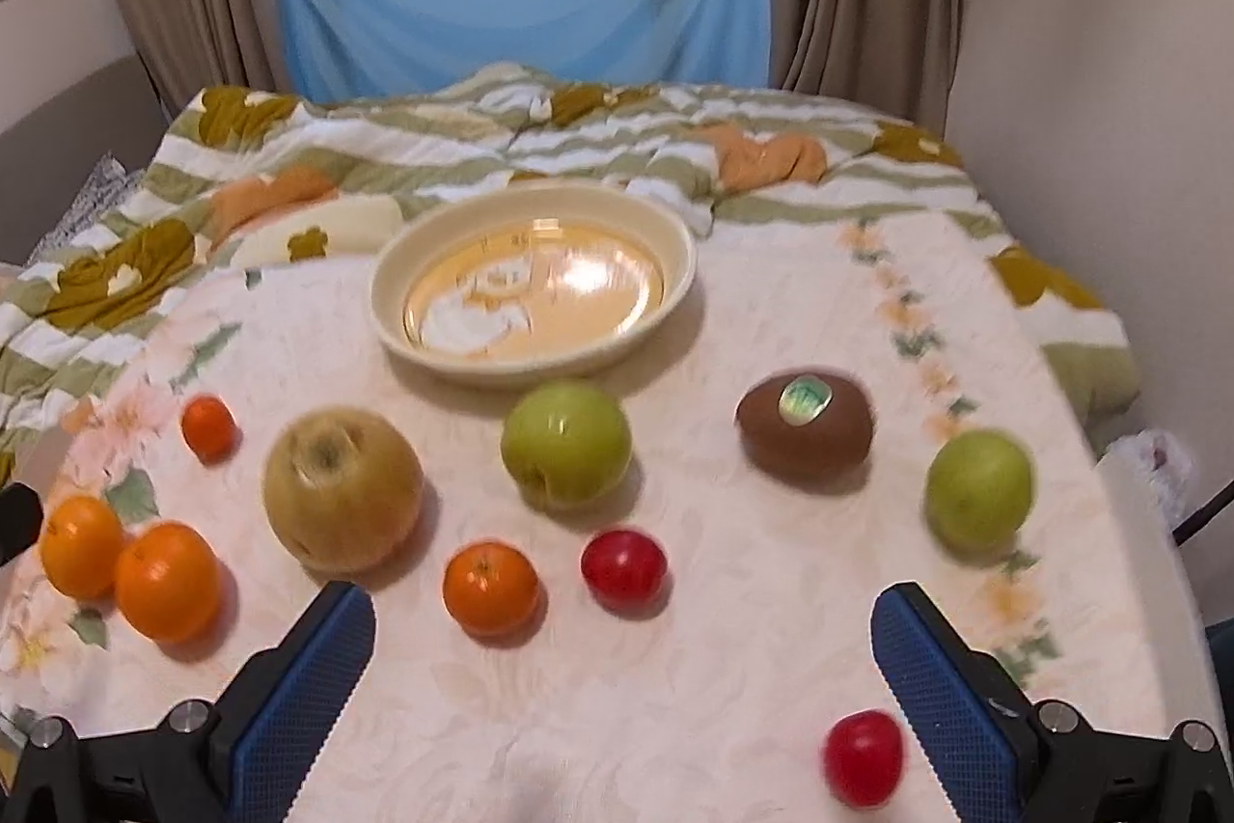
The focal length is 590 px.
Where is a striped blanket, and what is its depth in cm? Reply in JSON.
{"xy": [251, 182], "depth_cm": 81.8}
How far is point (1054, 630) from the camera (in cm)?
20.0
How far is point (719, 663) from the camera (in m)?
0.212
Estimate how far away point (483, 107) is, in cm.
107.0
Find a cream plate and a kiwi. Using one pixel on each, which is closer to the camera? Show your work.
Cream plate: at (524, 283), depth ≈ 37.0 cm
Kiwi: at (808, 426), depth ≈ 24.3 cm
Compare the depths: 24.3 < 37.0
Closer to the camera: kiwi
